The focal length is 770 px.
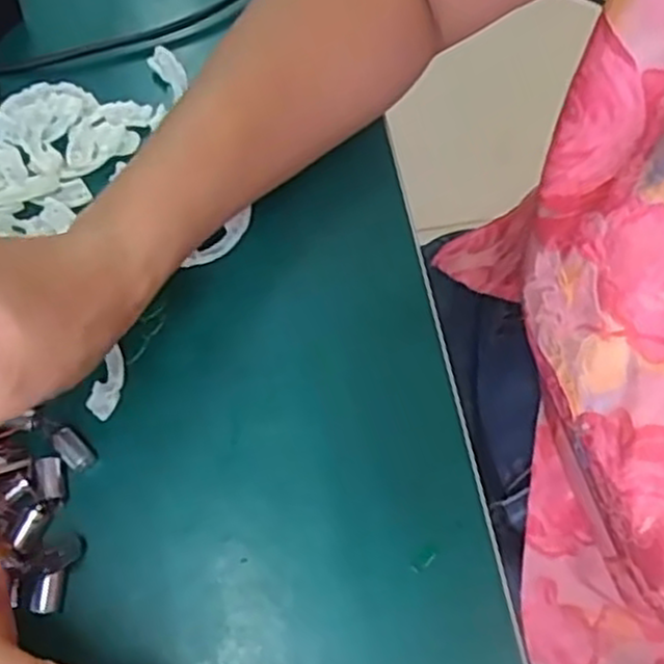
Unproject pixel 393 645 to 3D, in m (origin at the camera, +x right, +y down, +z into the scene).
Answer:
(0.026, 0.136, 0.319)

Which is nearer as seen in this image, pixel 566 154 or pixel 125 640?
pixel 566 154

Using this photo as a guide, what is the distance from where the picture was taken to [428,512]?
0.339 meters

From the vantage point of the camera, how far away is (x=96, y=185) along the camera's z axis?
1.292ft

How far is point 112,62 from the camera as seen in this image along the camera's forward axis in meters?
0.423

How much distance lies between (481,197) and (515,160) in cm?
8.7

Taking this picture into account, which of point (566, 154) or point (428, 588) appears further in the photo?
point (428, 588)

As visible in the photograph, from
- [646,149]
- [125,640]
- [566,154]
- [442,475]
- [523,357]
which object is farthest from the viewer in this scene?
[523,357]

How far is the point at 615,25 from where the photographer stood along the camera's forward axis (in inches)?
9.67

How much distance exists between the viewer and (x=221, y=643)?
0.316 metres

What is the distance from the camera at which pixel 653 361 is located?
0.874ft

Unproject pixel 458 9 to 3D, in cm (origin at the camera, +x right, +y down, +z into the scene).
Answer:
(5.9, -14.9, 37.9)

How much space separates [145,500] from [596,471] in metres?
0.193

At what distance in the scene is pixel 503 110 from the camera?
1.365 m

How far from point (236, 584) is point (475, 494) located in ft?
0.372

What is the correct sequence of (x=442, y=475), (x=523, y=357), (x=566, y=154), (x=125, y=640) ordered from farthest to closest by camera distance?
(x=523, y=357) > (x=442, y=475) > (x=125, y=640) > (x=566, y=154)

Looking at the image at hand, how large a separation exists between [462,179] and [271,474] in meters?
1.132

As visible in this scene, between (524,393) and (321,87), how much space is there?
0.196 metres

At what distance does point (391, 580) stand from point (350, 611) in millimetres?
22

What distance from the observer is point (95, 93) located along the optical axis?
407 mm

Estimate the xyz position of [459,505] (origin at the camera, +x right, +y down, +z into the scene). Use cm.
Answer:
(5.7, 7.9, 33.9)

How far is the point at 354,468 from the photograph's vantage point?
0.351 metres
